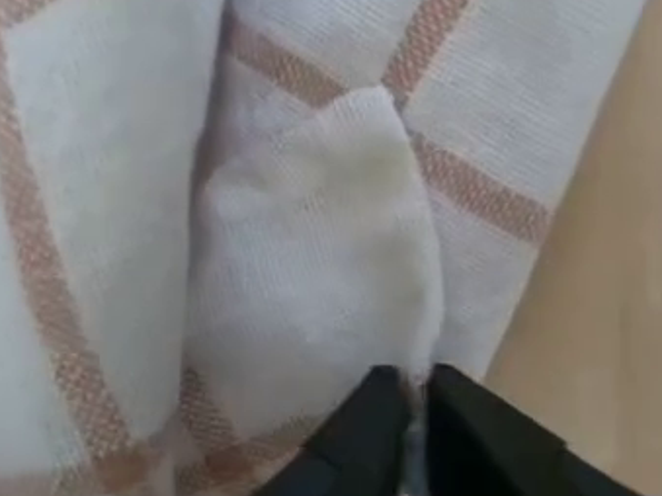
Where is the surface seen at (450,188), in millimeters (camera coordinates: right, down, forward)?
(21, -10, 111)

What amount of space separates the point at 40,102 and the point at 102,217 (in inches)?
0.80

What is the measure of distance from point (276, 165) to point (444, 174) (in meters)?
0.029

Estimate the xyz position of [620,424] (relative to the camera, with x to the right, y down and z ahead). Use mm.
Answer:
(56, 35, 120)

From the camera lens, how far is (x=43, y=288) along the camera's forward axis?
10.3 centimetres

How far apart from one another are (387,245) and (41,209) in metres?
0.057

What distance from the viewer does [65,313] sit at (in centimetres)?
10.3

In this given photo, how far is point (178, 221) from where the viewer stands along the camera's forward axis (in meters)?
0.107

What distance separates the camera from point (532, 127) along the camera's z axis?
0.113 metres

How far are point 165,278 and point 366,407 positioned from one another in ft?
0.139

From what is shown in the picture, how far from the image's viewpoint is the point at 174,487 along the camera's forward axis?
0.115 metres

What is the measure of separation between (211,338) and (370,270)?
0.031 meters

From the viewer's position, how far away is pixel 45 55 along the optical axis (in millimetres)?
100

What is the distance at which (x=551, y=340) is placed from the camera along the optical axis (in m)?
0.122

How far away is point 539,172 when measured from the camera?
0.372 feet

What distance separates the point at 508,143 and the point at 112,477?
0.296 feet

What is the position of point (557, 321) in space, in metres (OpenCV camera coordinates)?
(0.044, 0.014, 0.122)

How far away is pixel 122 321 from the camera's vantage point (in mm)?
104
